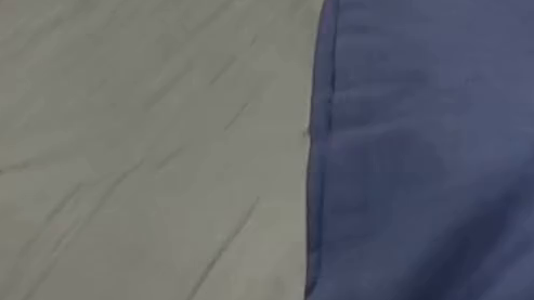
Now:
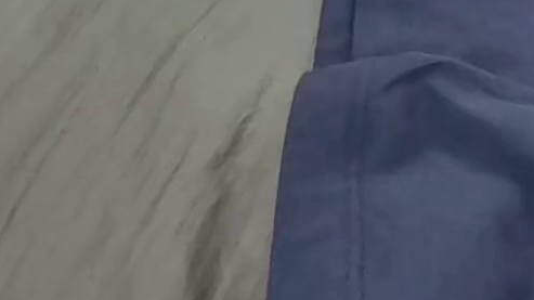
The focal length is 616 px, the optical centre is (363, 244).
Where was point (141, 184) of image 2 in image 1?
[222, 111]
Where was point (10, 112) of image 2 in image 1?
[141, 87]
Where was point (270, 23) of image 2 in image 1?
[287, 45]
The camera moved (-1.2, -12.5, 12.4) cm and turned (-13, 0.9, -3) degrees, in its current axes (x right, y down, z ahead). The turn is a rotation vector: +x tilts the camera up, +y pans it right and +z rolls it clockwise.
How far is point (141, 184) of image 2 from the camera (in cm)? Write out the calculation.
Same point in image 1: (222, 111)
Lens distortion: too large to triangulate
Depth ≈ 16.2 cm
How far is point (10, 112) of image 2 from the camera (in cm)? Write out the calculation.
Same point in image 1: (141, 87)
Lens distortion: too large to triangulate
Depth ≈ 17.4 cm
